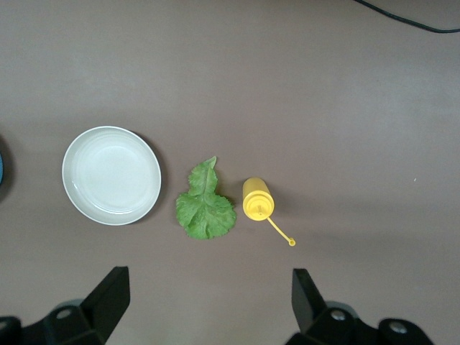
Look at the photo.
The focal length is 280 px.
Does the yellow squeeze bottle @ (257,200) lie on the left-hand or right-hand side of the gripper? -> The yellow squeeze bottle @ (257,200)? right.
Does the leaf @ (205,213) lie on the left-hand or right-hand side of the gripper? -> The leaf @ (205,213)? left.
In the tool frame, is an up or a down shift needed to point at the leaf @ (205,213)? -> It's down in the gripper's frame.
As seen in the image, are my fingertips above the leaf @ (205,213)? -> No.
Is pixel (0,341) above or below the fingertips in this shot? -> Pixel (0,341) appears below the fingertips in the shot.
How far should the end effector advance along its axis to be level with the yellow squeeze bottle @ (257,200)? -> Approximately 24.9 centimetres.
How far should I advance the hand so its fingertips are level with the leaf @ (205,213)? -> 39.4 centimetres.
